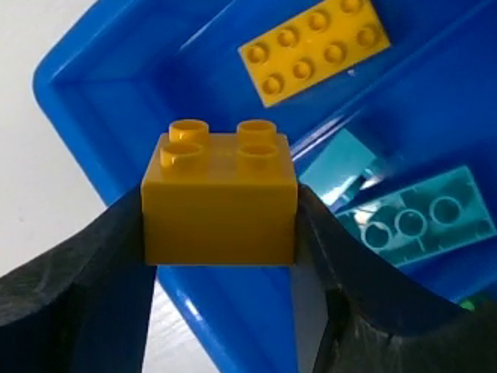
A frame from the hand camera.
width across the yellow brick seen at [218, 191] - 3.3 cm
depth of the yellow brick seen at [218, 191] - 12.5 cm
